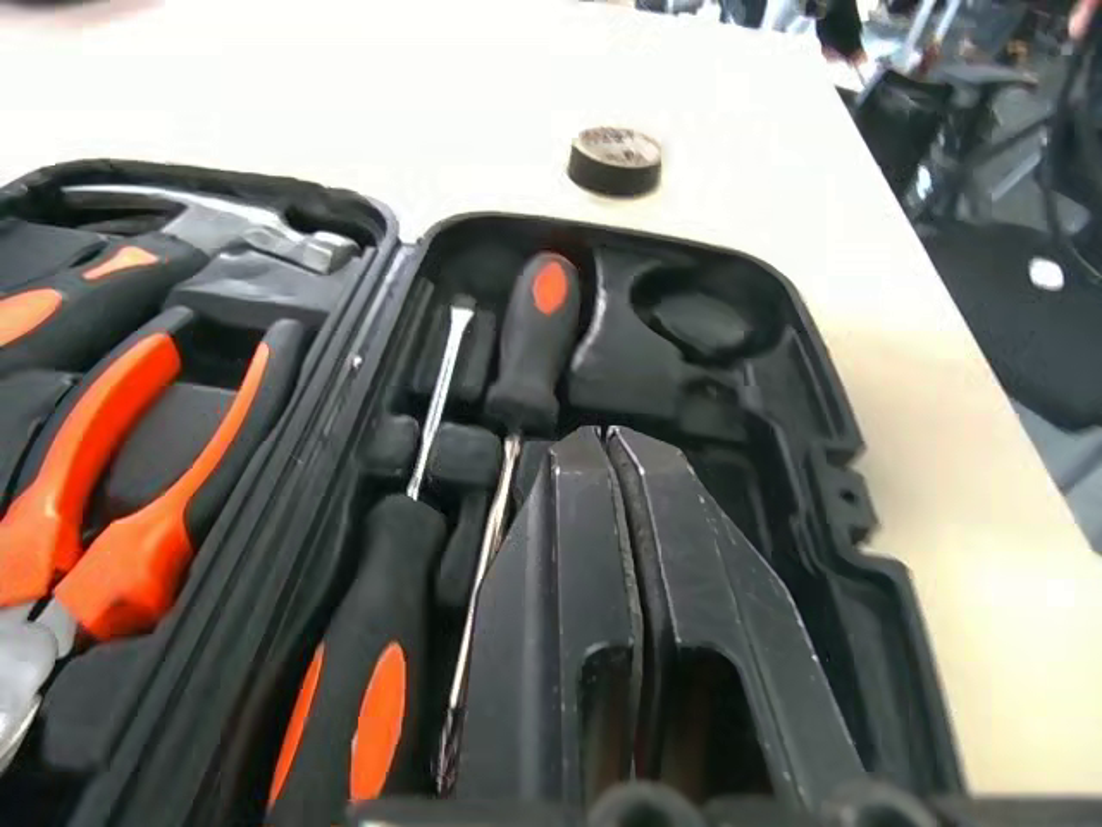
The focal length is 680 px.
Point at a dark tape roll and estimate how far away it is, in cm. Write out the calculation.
Location: (617, 159)
Opposite edges: (570, 156), (659, 166)
Size in the image = sqrt((659 - 570)^2 + (166 - 156)^2) = 90 px
Actual size: about 4.8 cm
Depth = focal length * actual size / size in the image = 680 * 4.8 / 90 = 36.3 cm
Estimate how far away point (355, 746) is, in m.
0.12
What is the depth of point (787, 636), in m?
0.06
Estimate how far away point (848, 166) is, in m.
0.42
